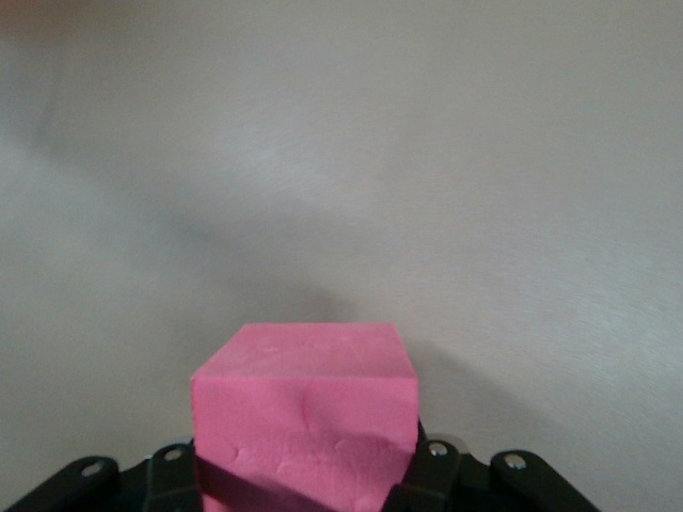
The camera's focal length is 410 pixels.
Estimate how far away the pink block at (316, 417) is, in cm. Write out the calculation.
Actual span ≈ 5.9 cm
Edge pixels: (193, 417), (417, 417)
Span in pixels = 417 − 193 = 224 px
Distance from the camera = focal length × actual span ÷ span in pixels = 410 × 5.9 ÷ 224 = 10.8 cm
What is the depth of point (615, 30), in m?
0.20
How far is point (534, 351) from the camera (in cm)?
19.9
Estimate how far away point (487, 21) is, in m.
0.21
